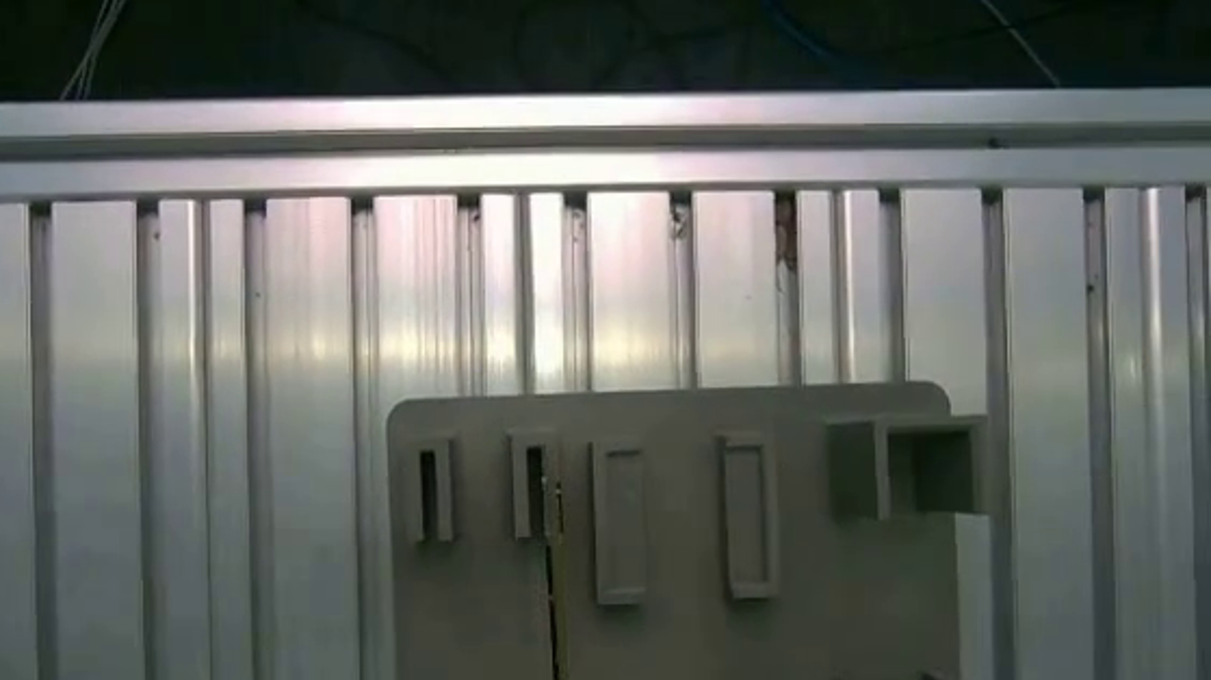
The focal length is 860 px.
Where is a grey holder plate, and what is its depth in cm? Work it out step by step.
Pixel: (761, 533)
Opposite edges: (397, 653), (956, 635)
Apparent size = √((956 − 397)² + (653 − 635)²) = 559 px
Real size ≈ 20.4 cm
Distance from the camera = focal length × real size / apparent size = 860 × 20.4 / 559 = 31.4 cm
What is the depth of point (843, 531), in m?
0.313
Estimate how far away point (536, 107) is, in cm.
32.0
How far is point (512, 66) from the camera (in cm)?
112.7
